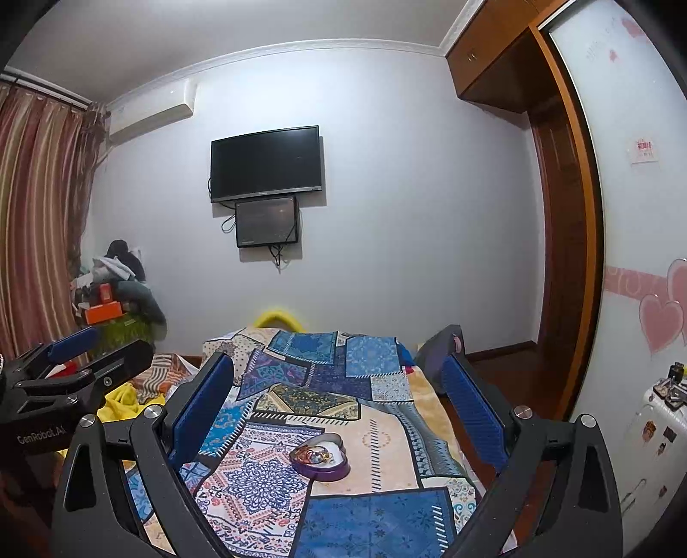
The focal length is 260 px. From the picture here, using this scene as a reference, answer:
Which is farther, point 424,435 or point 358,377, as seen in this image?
point 358,377

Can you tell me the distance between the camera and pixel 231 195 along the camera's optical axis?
1.52 metres

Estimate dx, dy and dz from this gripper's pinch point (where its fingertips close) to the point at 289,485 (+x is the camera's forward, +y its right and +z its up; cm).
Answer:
(20.3, -7.4, -28.9)

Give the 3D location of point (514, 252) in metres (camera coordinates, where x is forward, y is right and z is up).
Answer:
(1.686, 1.374, 0.244)

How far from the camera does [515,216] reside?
5.379ft

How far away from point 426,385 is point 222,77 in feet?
7.60

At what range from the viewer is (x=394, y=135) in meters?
1.54

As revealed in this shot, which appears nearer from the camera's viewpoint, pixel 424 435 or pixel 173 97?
pixel 424 435

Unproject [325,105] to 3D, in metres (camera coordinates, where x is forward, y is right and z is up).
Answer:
(1.499, -0.060, 1.202)

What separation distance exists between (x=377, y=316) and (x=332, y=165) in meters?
1.03

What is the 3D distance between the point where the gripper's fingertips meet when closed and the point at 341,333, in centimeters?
98.9

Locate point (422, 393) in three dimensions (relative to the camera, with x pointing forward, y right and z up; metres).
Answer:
(0.744, 0.272, -0.340)

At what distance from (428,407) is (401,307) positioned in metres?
1.09

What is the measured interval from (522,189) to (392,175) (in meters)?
1.11

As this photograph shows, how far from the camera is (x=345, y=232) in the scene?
1645mm

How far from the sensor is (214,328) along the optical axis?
173.0 centimetres

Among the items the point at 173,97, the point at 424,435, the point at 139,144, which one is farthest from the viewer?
the point at 139,144

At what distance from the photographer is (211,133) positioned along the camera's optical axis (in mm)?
1510

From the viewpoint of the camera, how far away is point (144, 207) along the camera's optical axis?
1575 millimetres

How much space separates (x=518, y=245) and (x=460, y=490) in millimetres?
1960

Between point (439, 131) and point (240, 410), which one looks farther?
point (439, 131)

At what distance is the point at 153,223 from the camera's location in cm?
159.7

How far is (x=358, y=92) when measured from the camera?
1.48 m

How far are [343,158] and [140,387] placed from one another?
5.632ft

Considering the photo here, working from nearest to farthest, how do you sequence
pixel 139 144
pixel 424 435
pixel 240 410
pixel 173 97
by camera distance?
pixel 424 435 < pixel 240 410 < pixel 173 97 < pixel 139 144

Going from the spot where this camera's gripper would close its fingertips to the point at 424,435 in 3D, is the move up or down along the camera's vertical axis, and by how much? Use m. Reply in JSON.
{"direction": "down", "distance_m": 0.271}

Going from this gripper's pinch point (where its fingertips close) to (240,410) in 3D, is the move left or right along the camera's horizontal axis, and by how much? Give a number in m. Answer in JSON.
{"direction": "left", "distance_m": 0.216}
